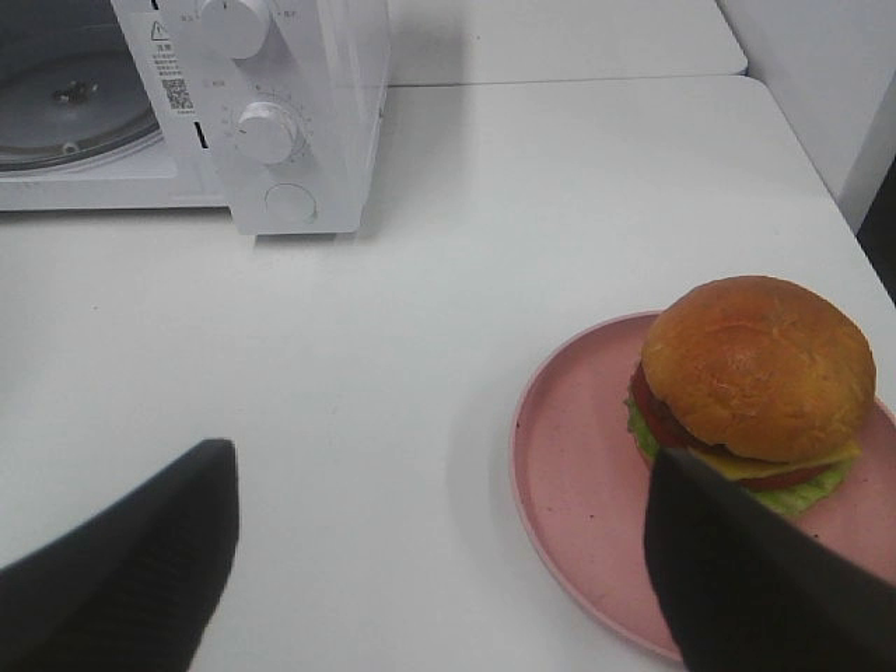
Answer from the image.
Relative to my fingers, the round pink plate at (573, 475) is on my right.
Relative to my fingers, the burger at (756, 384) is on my right.
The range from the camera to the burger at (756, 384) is thirty-two centimetres.
